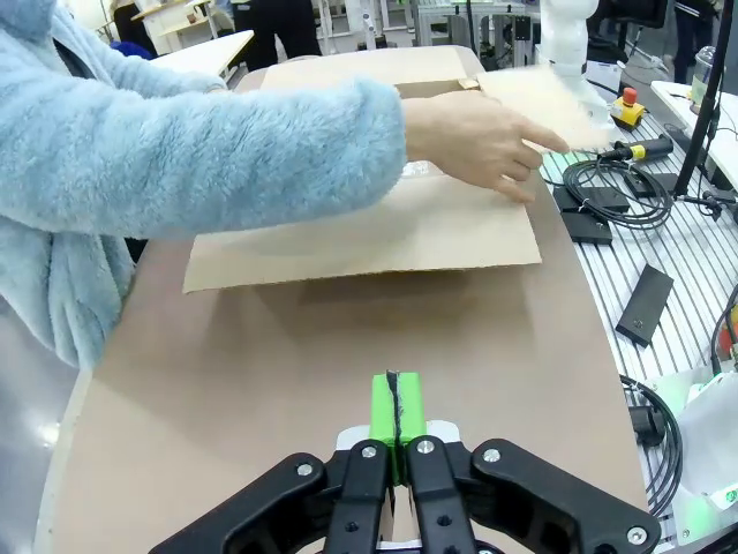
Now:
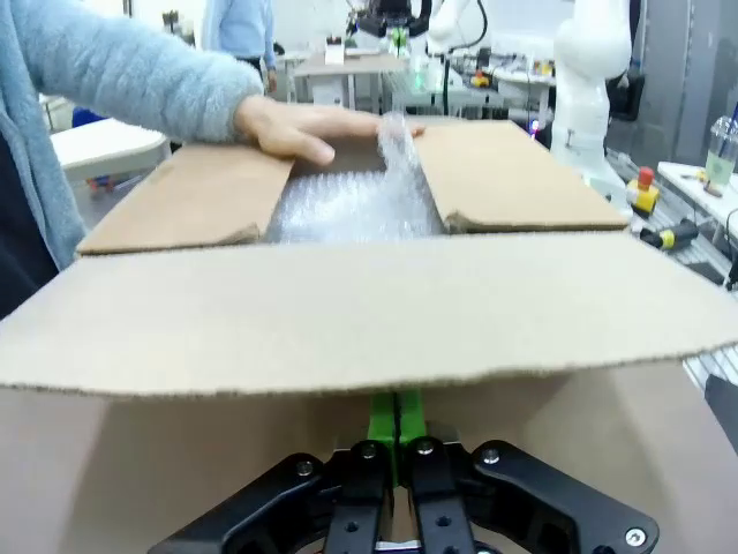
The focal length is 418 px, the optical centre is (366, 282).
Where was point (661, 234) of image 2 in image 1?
[631, 148]
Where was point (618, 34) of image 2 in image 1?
out of view
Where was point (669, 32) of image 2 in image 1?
out of view
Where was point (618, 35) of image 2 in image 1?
out of view
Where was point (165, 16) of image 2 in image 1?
out of view
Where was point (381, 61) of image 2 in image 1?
out of view
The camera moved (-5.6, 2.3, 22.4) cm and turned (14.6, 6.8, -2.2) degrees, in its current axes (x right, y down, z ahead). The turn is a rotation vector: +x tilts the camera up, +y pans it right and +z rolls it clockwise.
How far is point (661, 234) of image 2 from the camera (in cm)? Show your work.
In image 1: (631, 148)
Lens distortion: too large to triangulate
Depth ≈ 63.9 cm
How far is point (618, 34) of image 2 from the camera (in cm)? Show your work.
In image 1: out of view, so can't triangulate
Depth ≈ 50.3 cm
